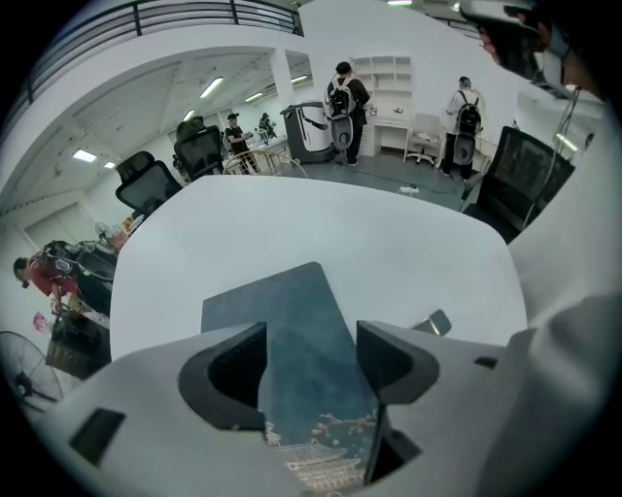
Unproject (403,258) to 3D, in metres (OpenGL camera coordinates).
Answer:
(0.109, -0.010, -0.162)

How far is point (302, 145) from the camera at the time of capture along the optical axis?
7.602 ft

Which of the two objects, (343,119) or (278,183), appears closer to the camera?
(278,183)

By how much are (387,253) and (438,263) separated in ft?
0.221

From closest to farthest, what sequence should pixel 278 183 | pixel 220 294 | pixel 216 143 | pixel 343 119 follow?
pixel 220 294, pixel 278 183, pixel 216 143, pixel 343 119

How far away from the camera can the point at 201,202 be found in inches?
15.56

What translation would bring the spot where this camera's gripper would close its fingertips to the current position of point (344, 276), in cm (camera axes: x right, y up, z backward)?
(2.6, 2.4, -5.3)

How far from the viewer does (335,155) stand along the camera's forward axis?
2.627 metres

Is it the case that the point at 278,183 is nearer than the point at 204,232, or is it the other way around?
the point at 204,232

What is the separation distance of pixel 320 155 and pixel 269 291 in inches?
113.70

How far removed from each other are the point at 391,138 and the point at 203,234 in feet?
12.208

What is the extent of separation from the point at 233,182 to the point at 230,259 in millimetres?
364

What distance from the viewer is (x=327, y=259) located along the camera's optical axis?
0.181 meters

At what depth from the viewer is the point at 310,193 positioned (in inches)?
11.44

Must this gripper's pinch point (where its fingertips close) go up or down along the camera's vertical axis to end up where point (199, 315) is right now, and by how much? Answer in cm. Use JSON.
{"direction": "down", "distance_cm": 3.2}

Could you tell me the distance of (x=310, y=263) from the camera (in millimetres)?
179

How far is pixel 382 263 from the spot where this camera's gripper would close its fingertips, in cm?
9.8

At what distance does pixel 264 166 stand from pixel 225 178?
9.916ft

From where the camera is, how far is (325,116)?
6.775 feet

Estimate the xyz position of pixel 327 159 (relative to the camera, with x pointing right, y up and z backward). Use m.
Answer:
(0.248, 1.743, -2.548)

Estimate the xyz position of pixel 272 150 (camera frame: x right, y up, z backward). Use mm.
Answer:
(-807, 1935, -2476)

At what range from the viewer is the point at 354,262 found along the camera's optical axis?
0.171m

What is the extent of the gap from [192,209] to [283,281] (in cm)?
44.0

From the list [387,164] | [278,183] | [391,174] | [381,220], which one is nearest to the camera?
[381,220]

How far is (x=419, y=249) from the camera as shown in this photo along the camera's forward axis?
0.543 ft

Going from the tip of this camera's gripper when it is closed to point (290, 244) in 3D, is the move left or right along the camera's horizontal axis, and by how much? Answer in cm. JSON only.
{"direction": "left", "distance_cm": 4.2}

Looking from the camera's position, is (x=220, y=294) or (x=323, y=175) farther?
(x=323, y=175)
